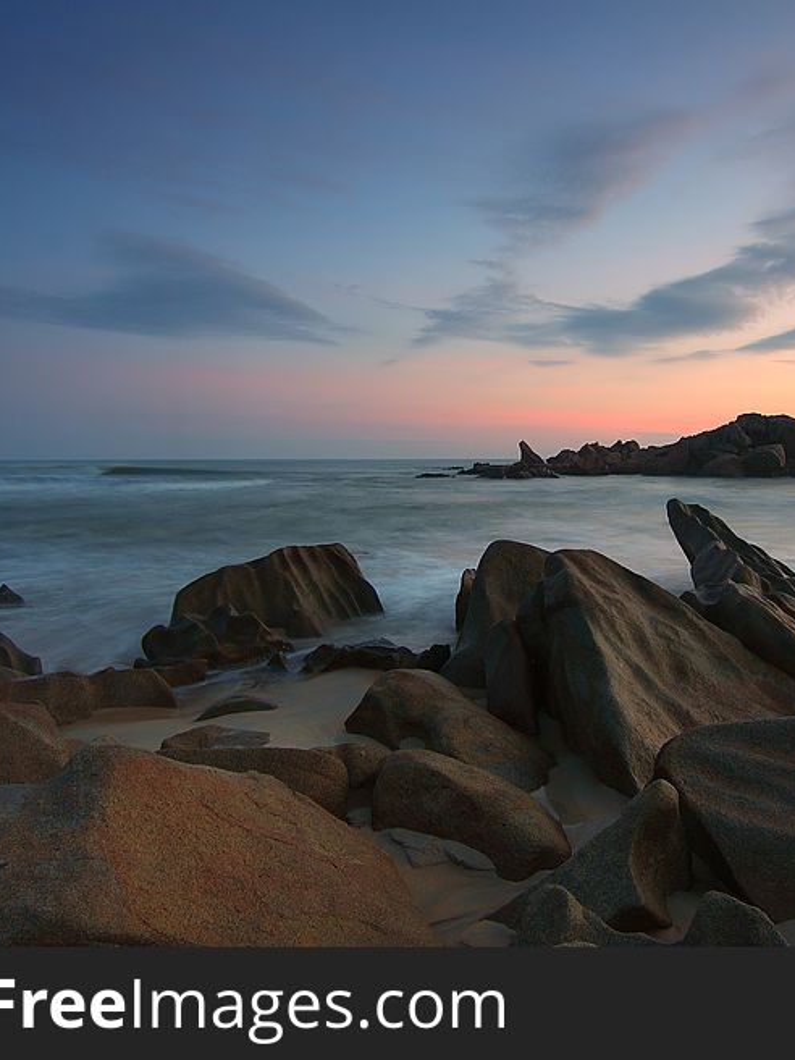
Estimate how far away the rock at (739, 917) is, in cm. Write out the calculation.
Edges: (682, 939), (788, 942)
Physical size ≈ 29.4 cm
Apparent size = sqrt((788 - 682)^2 + (942 - 939)^2) = 106 px
Focal length ≈ 740 px
Depth = focal length * physical size / apparent size = 740 * 29.4 / 106 = 205.2 cm
